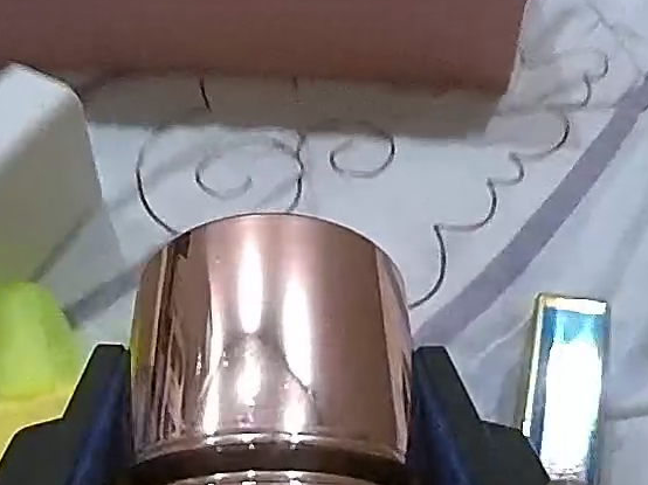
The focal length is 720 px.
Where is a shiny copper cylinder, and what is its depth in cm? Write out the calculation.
Position in the image: (269, 341)
Edges: (129, 421), (409, 398)
Size in the image = √((409 − 129)² + (421 − 398)²) = 281 px
Actual size ≈ 4.0 cm
Depth = focal length × actual size / size in the image = 720 × 4.0 / 281 = 10.2 cm
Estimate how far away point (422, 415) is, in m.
0.10
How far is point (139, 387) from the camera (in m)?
0.10
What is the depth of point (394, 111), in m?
0.19
